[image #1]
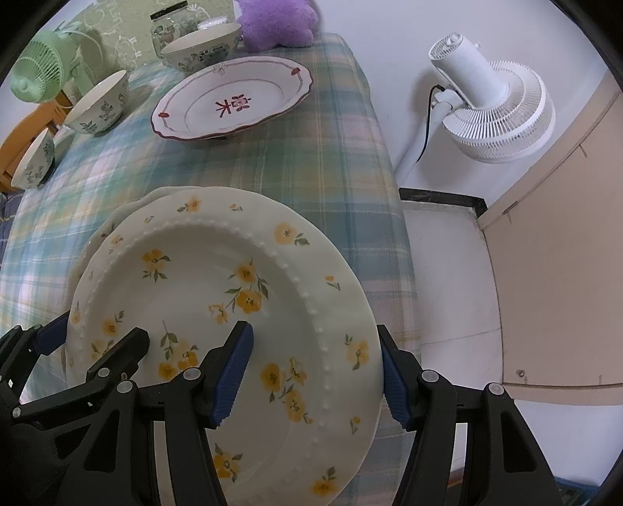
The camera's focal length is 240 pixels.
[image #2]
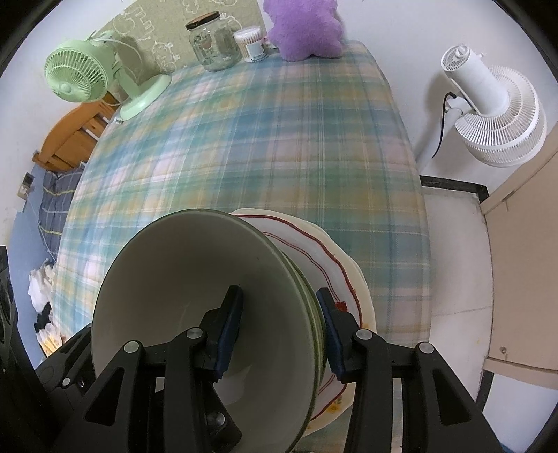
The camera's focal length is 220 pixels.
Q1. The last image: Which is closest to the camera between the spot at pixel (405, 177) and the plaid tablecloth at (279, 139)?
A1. The spot at pixel (405, 177)

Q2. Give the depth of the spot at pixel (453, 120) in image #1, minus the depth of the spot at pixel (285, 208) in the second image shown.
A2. 153 millimeters

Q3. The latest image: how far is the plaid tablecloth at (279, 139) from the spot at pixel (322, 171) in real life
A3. About 73 millimeters

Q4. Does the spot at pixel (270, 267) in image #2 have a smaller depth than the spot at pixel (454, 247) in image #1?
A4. Yes

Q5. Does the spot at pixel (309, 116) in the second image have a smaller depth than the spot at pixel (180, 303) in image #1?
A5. No

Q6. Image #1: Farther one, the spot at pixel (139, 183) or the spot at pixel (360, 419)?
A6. The spot at pixel (139, 183)

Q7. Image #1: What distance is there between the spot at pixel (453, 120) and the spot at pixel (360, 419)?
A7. About 548 millimeters

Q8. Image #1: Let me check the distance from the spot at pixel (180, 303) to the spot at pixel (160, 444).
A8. About 96 millimeters

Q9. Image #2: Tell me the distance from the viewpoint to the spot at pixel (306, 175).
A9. About 224 millimeters

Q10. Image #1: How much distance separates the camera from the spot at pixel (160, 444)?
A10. About 96 millimeters

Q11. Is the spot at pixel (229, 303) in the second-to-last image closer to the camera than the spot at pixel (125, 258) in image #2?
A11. No

